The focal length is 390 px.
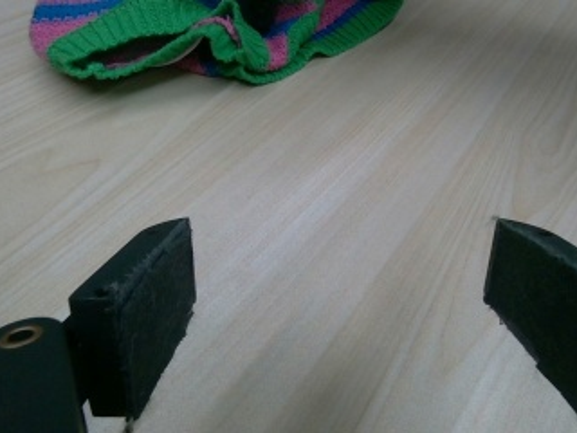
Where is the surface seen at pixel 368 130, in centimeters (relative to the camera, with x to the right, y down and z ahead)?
(4.2, -4.4, 20.1)

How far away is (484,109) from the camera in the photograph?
0.215 metres

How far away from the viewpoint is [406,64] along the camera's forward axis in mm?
237

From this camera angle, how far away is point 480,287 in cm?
15.2

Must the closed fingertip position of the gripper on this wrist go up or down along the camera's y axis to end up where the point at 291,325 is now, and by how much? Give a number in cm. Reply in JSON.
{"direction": "down", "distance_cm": 3.3}

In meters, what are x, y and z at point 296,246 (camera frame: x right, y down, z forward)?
(0.004, 0.012, 0.160)

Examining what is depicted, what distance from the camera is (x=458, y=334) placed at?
14.1cm

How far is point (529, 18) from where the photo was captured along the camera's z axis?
0.278 m

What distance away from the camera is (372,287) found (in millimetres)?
151

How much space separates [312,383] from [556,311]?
0.082 meters

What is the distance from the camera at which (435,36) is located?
0.840 ft

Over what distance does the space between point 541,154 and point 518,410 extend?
0.132 metres

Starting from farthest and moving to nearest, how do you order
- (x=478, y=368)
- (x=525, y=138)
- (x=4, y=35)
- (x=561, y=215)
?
(x=4, y=35) > (x=525, y=138) > (x=561, y=215) > (x=478, y=368)

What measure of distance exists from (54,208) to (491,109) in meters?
0.226

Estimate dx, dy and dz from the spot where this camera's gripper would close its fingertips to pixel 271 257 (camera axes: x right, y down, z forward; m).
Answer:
(-0.022, 0.010, 0.045)

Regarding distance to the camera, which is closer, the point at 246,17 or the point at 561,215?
the point at 561,215

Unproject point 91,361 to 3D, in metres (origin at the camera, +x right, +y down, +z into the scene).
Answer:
(-0.033, 0.024, 0.066)

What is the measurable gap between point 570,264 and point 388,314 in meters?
0.083

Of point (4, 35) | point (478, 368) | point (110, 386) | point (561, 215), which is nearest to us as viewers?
point (110, 386)

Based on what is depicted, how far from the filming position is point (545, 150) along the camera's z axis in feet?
0.652

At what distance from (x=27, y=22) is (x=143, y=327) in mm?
254

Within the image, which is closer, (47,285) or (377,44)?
(47,285)

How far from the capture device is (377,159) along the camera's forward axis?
0.189m

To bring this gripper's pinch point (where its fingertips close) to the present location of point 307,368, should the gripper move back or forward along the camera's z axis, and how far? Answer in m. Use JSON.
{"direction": "forward", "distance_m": 0.021}

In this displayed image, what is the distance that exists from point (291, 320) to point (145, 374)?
0.076 m

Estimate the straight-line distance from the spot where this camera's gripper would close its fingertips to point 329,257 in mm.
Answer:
47
